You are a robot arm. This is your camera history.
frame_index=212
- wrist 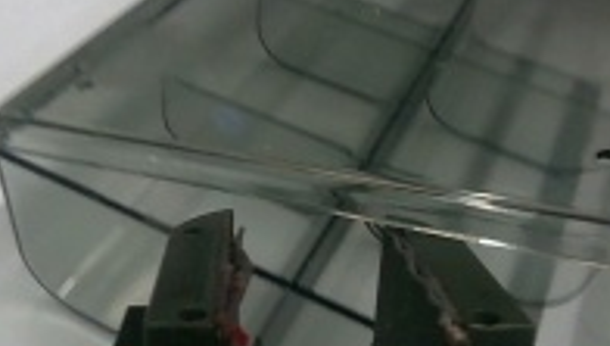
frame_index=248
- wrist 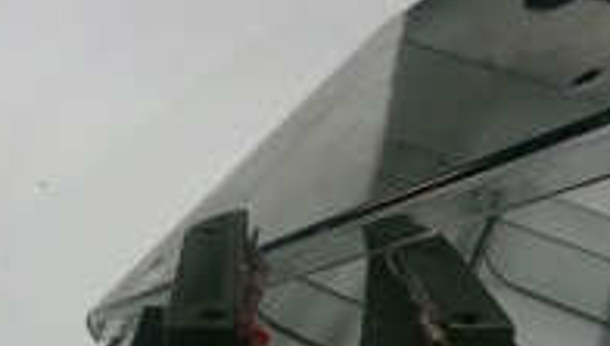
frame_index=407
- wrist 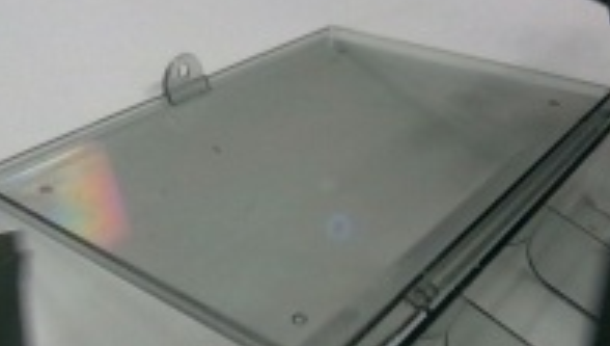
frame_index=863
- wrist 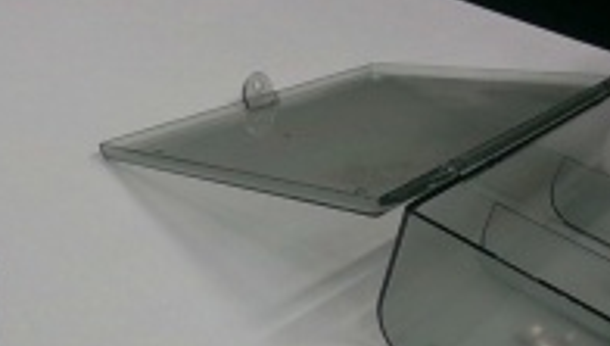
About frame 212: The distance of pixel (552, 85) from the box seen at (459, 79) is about 0.03 meters.
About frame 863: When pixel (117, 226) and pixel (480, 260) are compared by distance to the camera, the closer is pixel (480, 260).
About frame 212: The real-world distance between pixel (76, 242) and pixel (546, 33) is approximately 0.19 meters.
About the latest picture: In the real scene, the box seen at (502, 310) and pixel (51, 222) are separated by 0.14 meters, point to point.
